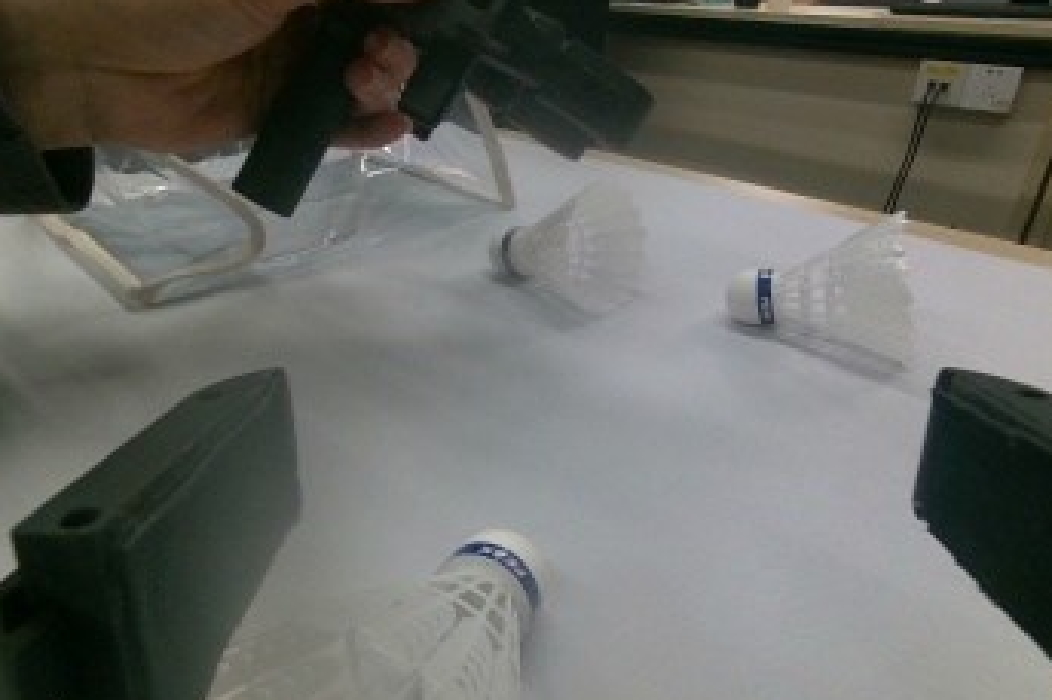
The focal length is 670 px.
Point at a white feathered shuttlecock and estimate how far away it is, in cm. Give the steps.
Position in the image: (836, 301)
Edge pixels: (730, 307), (909, 287)
Apparent size = sqrt((909 - 730)**2 + (307 - 287)**2) = 180 px
True size ~ 7.5 cm
Distance = focal length * true size / apparent size = 670 * 7.5 / 180 = 27.9 cm
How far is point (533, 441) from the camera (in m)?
0.236
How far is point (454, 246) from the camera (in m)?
0.401
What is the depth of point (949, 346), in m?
0.298
